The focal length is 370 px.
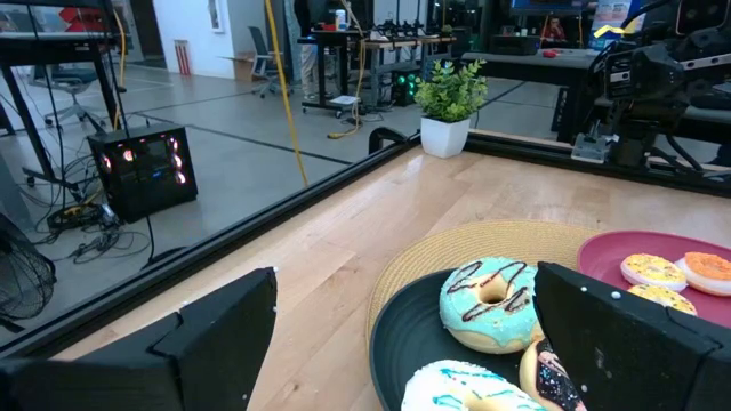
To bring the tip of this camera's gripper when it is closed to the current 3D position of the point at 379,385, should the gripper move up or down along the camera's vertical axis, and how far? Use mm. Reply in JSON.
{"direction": "down", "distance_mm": 85}

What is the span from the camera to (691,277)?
0.336m

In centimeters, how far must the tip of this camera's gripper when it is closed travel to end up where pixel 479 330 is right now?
17.2

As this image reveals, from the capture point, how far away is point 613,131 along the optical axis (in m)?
0.622

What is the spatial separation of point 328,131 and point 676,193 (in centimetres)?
379.9

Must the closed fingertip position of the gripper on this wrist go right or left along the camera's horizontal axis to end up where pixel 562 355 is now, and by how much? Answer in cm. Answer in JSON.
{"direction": "right", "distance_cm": 3.8}

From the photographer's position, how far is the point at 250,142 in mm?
3727

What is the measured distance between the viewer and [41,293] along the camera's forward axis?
1.527 meters

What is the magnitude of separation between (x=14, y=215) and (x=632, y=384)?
289.8cm

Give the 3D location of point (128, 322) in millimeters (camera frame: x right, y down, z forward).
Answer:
(-198, 93, 302)

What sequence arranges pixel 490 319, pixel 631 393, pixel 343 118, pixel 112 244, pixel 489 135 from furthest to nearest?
1. pixel 343 118
2. pixel 112 244
3. pixel 489 135
4. pixel 490 319
5. pixel 631 393

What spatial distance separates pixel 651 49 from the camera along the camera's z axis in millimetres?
423

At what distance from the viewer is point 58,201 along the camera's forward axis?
8.026 feet

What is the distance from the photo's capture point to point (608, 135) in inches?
30.18

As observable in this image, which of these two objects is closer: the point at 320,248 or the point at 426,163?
the point at 320,248

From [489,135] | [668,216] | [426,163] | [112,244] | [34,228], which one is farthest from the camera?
[34,228]

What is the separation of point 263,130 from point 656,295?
4175mm

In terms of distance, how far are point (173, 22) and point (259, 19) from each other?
133.9 centimetres

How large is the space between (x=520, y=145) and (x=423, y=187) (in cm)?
27.8

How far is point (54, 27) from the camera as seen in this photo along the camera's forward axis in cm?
221.9

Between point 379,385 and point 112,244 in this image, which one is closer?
point 379,385

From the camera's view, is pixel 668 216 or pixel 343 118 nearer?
pixel 668 216

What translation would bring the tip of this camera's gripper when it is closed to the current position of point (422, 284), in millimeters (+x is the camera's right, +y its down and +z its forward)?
(34, 44, 198)

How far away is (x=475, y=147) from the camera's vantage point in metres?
0.720

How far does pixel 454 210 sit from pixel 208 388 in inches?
17.84

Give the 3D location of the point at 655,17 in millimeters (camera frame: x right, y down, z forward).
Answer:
(433, -290, 553)

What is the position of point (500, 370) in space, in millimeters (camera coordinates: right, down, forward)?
(91, 111, 254)
